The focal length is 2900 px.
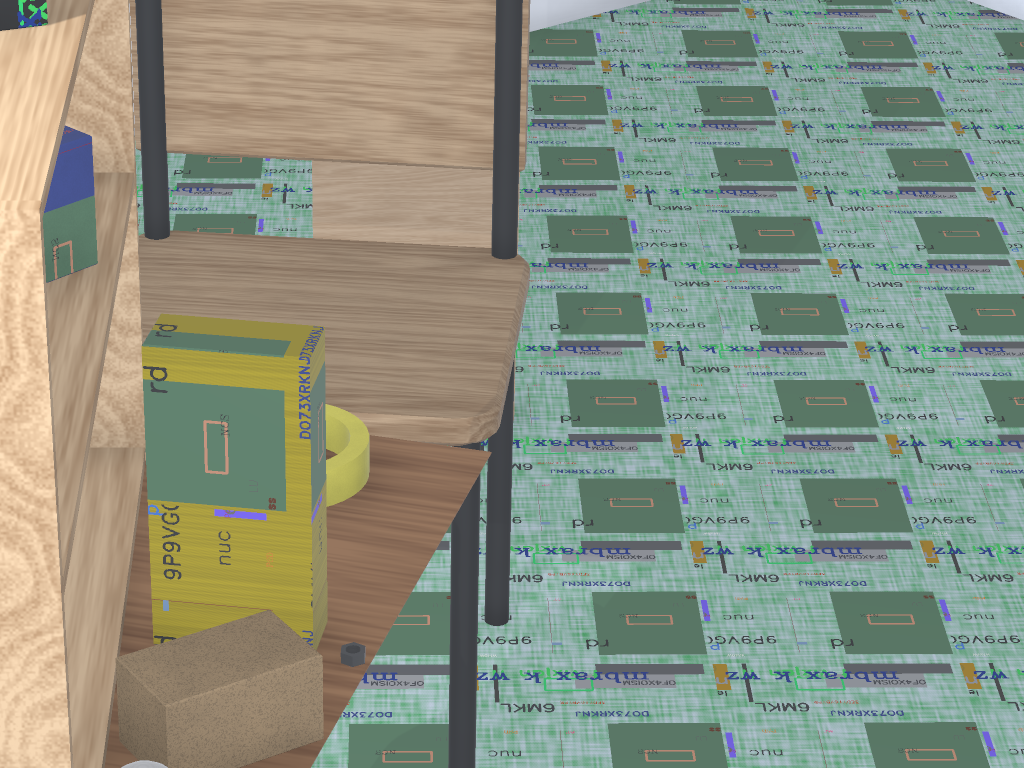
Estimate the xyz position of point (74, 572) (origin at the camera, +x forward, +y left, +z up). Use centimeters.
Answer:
(161.8, 24.4, -10.5)

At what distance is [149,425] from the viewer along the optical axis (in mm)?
1508

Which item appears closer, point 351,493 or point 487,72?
point 351,493

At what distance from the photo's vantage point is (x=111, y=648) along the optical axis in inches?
60.90

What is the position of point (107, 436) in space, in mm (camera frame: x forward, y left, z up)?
(1748, 243, -32)

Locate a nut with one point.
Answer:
(353,654)

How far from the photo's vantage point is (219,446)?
4.946 feet

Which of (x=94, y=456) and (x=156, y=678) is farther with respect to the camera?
(x=94, y=456)

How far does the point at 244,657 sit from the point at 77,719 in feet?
0.316

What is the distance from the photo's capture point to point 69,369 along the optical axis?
1.442m

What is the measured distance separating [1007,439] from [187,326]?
241.0cm

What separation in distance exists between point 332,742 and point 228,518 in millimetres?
1616

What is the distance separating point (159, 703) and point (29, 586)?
0.198 metres

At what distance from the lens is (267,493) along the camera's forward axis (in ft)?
4.974

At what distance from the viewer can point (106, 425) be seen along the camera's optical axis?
5.724ft

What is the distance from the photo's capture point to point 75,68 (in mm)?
1325

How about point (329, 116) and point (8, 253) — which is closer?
point (8, 253)

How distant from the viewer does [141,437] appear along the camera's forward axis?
175.0 centimetres
